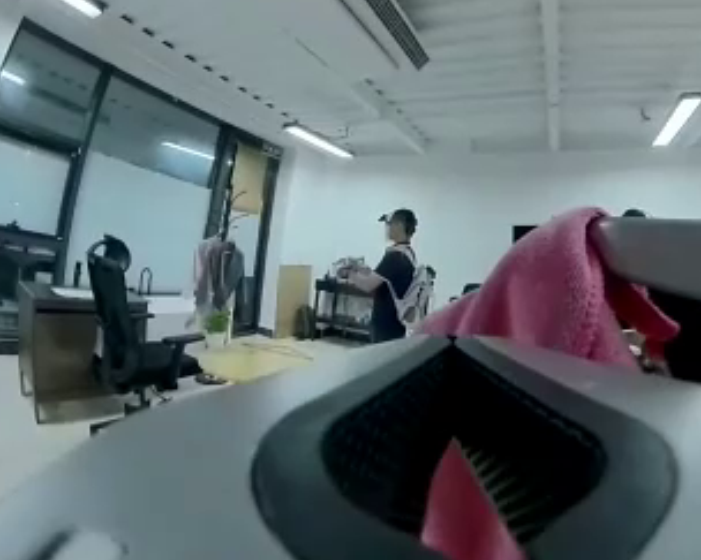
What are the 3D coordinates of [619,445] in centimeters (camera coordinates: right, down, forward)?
(4.6, 3.5, 5.4)

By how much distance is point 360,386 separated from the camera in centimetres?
8.9

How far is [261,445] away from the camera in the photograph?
72 millimetres

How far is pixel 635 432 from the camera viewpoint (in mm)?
56

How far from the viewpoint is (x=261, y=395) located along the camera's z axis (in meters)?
0.087

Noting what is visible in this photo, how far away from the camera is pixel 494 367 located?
0.092 metres

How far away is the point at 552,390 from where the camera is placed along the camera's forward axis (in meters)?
0.075

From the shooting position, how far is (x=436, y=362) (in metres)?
0.108

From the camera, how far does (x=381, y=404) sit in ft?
0.291

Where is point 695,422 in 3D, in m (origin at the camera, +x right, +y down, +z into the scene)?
(0.063, 0.035, 0.050)

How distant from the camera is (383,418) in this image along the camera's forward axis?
0.090m

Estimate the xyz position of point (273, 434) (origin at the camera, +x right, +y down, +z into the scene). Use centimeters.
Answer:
(-1.6, 3.1, 7.5)
